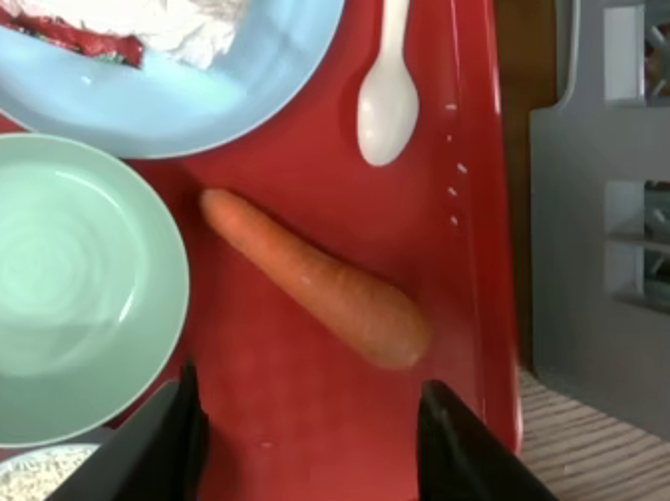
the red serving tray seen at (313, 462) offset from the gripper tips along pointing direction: 16.6 cm
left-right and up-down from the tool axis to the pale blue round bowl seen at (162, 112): 6.7 cm to the left; 2.6 cm down
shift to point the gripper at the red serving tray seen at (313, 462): 0.1 cm to the right; 20.3 cm down
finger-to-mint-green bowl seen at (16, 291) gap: 22.4 cm
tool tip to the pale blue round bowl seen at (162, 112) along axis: 20.3 cm
